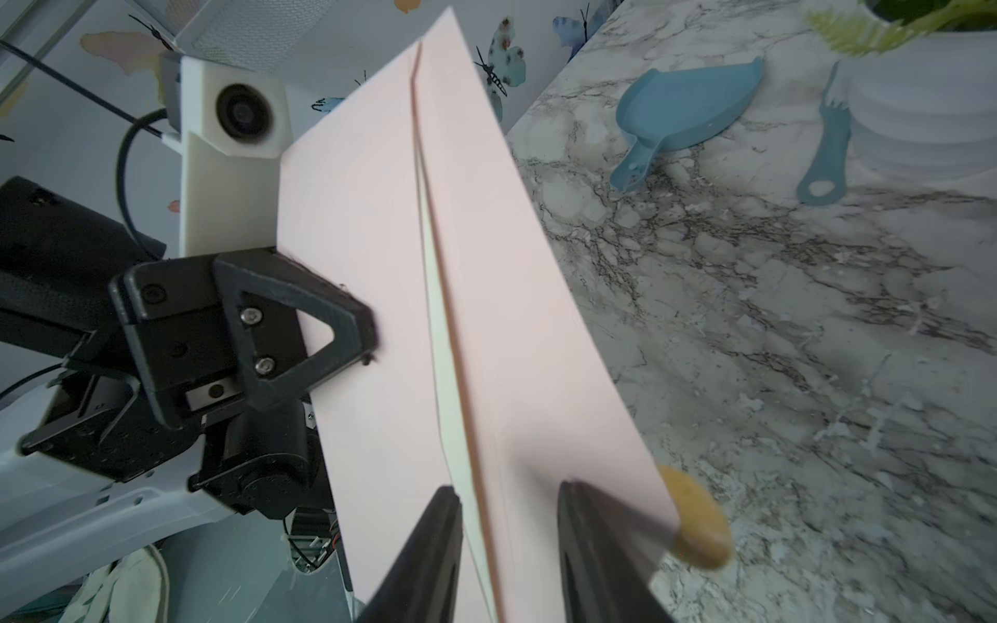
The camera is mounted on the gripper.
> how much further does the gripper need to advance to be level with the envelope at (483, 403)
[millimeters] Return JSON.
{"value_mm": 18}
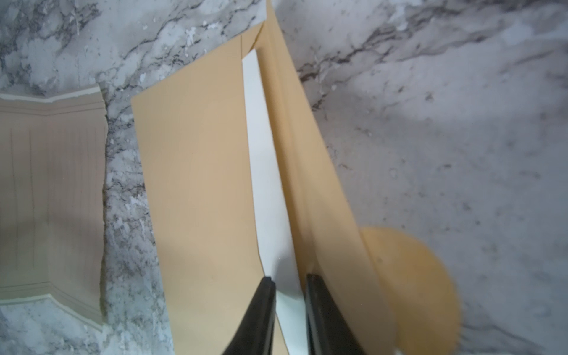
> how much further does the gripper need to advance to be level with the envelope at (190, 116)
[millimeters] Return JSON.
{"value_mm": 62}
